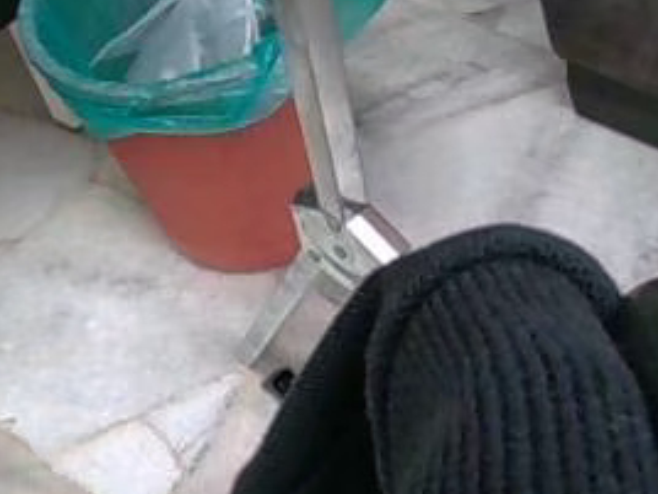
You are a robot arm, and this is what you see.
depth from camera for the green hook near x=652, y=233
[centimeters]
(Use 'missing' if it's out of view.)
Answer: missing
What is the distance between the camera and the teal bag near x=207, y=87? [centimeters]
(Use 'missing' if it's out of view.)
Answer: 76.4 cm
